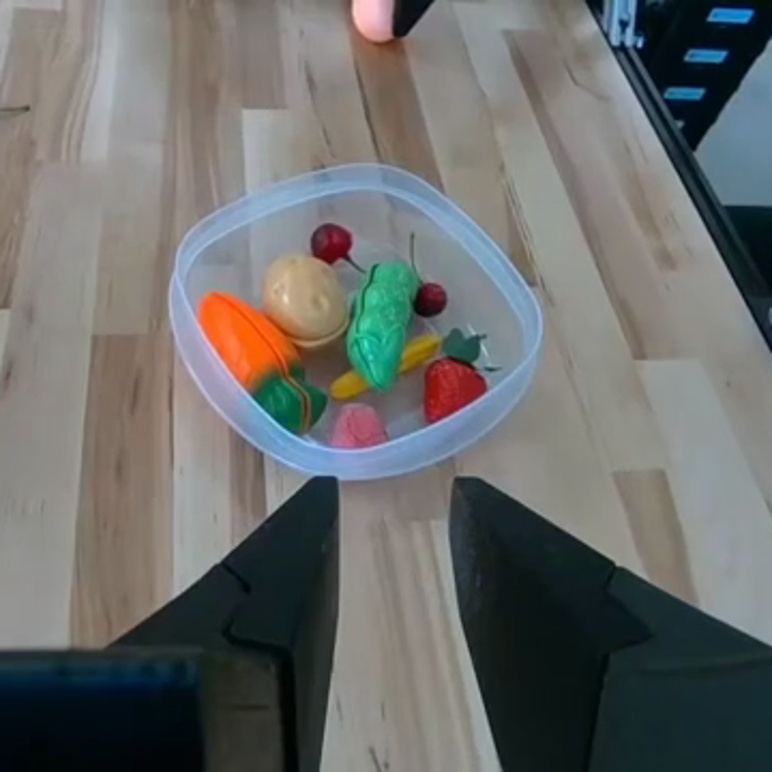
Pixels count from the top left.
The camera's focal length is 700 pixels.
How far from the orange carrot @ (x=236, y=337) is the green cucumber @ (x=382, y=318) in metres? approximately 0.073 m
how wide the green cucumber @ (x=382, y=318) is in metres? approximately 0.029 m
